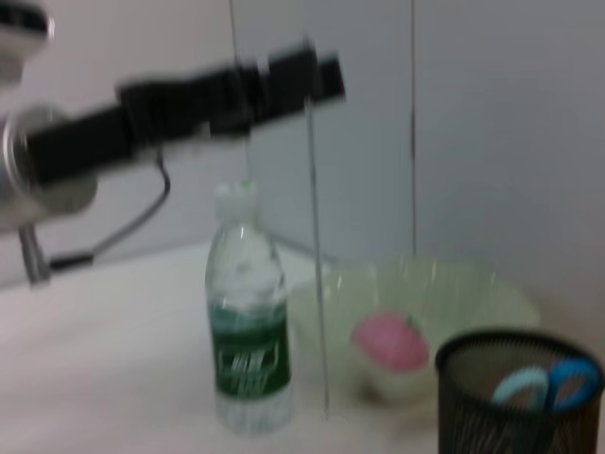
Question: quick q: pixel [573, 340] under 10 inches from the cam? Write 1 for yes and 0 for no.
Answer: 0

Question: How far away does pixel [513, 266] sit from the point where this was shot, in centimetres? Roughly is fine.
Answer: 53 centimetres

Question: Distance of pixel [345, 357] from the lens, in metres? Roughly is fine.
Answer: 0.43 metres

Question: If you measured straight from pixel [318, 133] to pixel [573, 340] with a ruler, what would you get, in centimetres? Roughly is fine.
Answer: 40 centimetres

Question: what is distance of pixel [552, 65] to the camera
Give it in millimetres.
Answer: 457 millimetres

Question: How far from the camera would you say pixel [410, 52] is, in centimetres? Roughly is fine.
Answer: 58 centimetres

